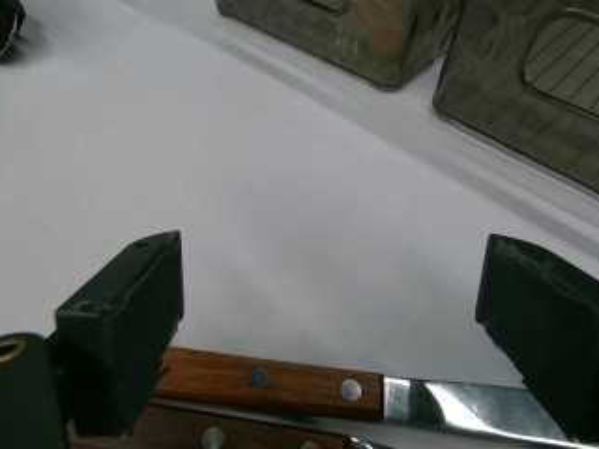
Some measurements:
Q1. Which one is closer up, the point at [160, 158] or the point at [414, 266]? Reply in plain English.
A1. That's the point at [414, 266].

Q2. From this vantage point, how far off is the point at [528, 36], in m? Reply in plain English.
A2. Roughly 0.154 meters from the viewpoint.

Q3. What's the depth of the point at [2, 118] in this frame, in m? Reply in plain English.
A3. I'd say 0.213 meters.

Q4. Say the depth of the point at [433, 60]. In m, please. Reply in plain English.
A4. That's 0.232 meters.

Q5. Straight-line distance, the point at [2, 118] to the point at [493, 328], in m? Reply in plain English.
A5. My estimate is 0.249 meters.

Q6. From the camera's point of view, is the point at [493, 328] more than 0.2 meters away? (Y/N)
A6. N

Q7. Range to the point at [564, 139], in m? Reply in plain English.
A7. Around 0.166 meters.

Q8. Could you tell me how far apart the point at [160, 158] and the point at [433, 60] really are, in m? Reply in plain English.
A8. It's about 0.160 meters.

